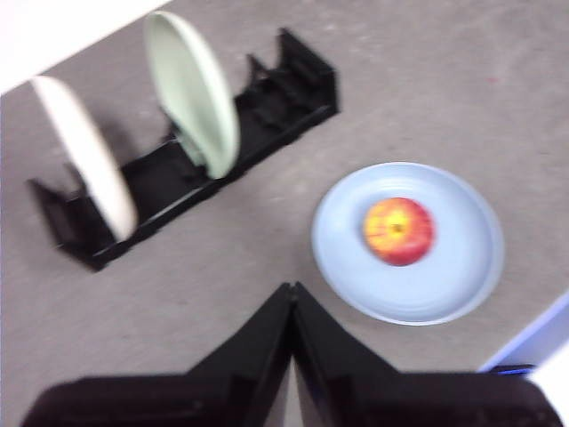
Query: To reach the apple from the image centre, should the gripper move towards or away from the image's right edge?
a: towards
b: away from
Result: a: towards
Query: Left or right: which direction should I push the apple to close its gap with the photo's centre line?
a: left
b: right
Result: a: left
